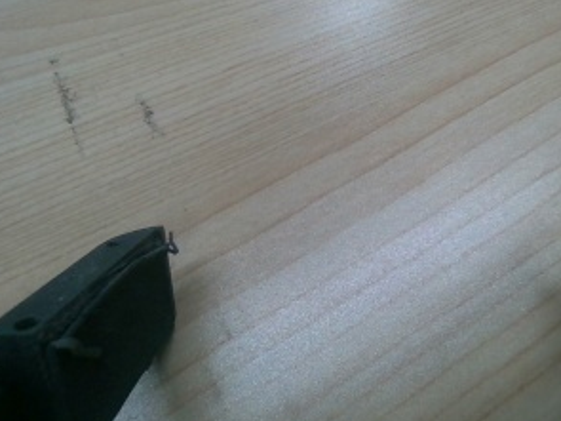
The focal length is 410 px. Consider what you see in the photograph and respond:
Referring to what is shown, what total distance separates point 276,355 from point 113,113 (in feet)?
0.29

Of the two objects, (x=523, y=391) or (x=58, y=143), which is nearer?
(x=523, y=391)

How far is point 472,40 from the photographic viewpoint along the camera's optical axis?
131 mm

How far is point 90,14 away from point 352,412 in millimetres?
154

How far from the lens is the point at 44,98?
0.450ft

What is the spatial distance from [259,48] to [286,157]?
4.4 cm

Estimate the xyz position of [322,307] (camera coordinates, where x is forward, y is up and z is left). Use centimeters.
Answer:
(9.7, -2.3, -1.0)

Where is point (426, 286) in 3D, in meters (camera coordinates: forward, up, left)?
(0.096, -0.018, -0.036)

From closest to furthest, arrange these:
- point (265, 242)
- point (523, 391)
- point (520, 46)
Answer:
1. point (523, 391)
2. point (265, 242)
3. point (520, 46)

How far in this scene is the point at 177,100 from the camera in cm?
13.2

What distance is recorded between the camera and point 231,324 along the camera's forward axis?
9.8cm

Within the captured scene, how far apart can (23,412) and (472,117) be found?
0.12 metres

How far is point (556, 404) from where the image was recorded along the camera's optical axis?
3.20 inches

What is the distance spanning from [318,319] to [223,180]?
0.152ft

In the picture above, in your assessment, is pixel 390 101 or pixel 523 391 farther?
pixel 390 101

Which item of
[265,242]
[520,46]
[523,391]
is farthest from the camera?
[520,46]

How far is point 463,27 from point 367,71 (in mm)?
39

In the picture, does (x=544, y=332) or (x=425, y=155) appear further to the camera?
(x=425, y=155)

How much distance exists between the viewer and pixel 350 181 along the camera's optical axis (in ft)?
0.37

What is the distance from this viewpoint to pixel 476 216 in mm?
103

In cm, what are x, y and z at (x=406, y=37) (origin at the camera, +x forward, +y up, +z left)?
(13.4, 5.8, -4.2)

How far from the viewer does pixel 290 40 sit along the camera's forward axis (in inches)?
5.46

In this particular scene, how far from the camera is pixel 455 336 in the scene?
9.0 centimetres
